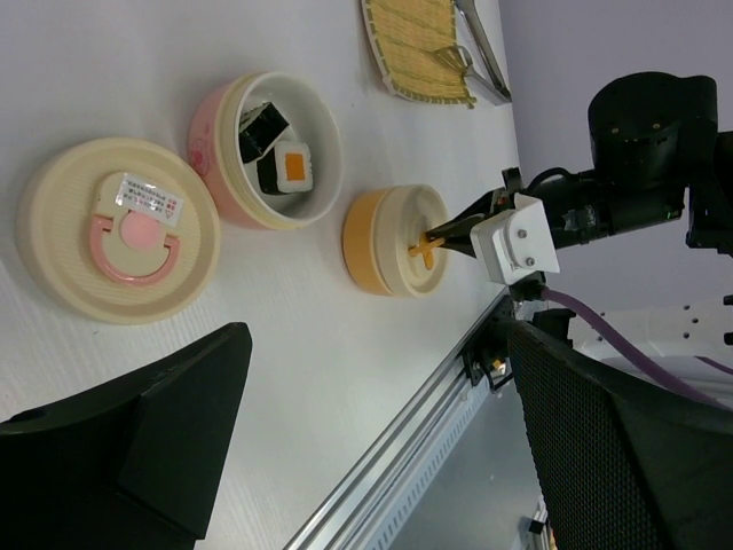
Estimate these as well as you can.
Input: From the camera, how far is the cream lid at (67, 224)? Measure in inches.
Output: about 9.7 in
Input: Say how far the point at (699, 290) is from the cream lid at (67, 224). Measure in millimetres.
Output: about 973 mm
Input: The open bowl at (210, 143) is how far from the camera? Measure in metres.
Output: about 0.295 m
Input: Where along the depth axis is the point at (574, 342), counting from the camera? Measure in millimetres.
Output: about 630 mm
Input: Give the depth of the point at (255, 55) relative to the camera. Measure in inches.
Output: about 14.3 in
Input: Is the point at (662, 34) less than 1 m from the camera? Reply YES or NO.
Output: YES
